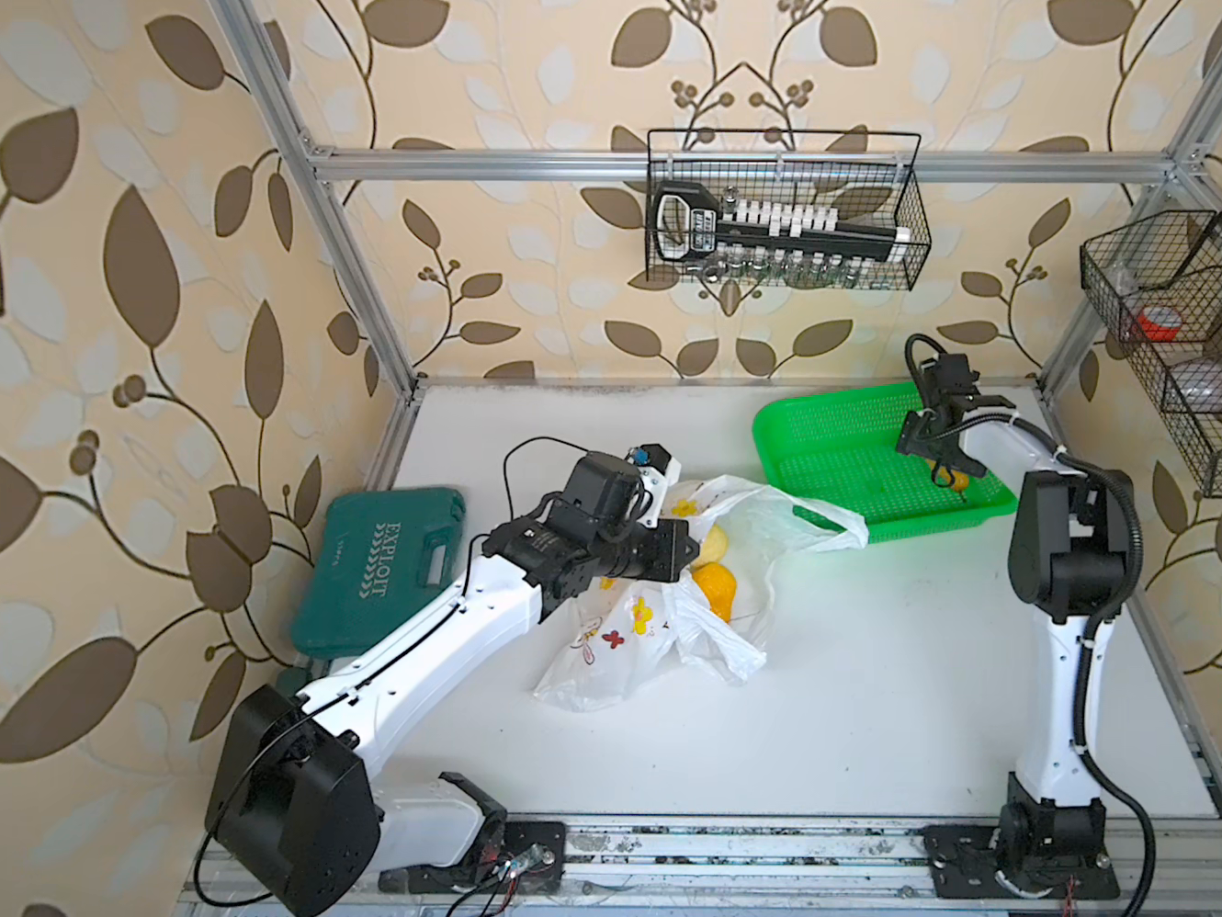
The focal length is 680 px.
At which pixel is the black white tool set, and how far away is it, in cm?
(693, 221), 85.6 cm
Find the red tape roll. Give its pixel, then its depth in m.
(1159, 323), 0.828 m
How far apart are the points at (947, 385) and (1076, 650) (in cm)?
37.8
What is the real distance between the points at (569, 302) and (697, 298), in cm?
21.8
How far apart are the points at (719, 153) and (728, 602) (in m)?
0.621
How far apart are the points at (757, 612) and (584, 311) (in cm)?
57.8
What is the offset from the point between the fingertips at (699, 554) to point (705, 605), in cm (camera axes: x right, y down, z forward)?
0.5, 4.6, -6.0
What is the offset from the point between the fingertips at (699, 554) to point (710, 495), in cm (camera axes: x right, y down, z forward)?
1.5, -6.6, 6.4
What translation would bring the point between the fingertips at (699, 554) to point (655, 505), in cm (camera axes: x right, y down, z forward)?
-4.9, -6.4, -7.4
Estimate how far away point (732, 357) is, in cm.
124.3
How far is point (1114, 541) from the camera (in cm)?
62.2
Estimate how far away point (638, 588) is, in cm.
79.4
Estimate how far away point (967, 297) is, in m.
1.132
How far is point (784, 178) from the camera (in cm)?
94.0
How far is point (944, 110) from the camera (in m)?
0.896
